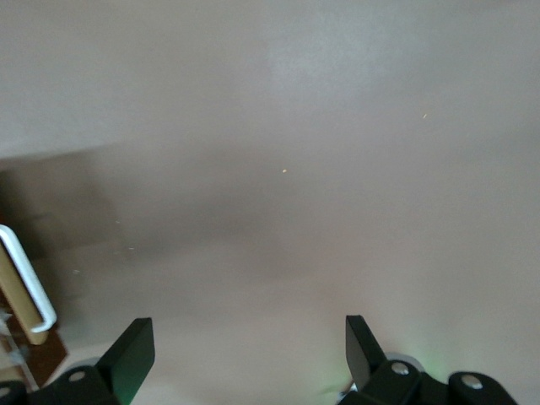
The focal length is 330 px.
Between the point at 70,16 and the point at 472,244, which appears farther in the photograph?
the point at 472,244

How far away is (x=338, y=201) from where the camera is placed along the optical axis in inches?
22.63

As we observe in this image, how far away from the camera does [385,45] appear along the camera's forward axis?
0.499 m

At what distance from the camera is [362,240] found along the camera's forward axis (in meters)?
0.597

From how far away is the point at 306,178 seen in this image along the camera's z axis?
0.563 meters

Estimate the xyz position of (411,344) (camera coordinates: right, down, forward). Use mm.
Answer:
(286, 289, 665)

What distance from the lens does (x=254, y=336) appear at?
662mm

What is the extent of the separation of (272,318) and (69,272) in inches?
15.87

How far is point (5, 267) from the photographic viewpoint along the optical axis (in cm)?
45.3

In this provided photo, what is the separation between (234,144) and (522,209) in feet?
1.710

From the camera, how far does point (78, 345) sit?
673 millimetres

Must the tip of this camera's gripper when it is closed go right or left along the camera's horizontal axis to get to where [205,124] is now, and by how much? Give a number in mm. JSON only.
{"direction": "left", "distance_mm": 99}

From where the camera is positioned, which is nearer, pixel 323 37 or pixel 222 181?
pixel 323 37

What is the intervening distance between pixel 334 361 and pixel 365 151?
0.439m

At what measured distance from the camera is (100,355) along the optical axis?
0.680 metres

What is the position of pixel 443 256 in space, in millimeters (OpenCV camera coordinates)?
(319, 97, 605)

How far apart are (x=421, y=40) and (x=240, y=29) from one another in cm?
27.8

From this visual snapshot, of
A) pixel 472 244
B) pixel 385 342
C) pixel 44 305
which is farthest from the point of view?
pixel 385 342

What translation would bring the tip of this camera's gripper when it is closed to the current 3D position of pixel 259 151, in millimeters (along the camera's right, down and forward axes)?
(-10, -148, 386)

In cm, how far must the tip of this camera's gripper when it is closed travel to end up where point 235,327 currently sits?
53.1

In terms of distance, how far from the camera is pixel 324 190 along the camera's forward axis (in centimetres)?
56.9

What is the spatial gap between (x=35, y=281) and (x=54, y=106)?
279mm

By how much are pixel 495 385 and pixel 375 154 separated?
488mm

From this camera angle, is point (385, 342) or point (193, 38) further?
point (385, 342)

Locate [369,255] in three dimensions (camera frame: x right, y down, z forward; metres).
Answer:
(0.180, 0.095, 0.605)

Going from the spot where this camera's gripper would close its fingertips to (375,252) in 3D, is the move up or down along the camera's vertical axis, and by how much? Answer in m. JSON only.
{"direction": "down", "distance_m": 0.031}

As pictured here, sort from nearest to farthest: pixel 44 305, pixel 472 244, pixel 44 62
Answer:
pixel 44 305
pixel 44 62
pixel 472 244
